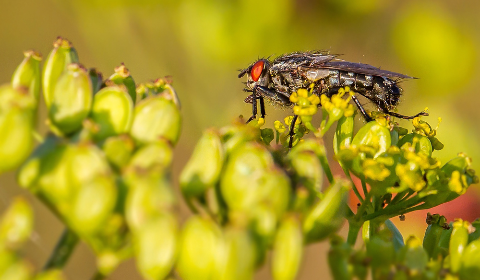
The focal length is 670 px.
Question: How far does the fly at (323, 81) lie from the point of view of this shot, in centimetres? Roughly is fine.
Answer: 4 centimetres

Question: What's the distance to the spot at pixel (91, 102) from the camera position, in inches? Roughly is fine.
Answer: 1 inch

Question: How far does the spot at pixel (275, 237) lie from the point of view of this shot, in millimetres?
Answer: 24 millimetres

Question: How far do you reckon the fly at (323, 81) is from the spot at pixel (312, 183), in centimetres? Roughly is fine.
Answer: 2 centimetres

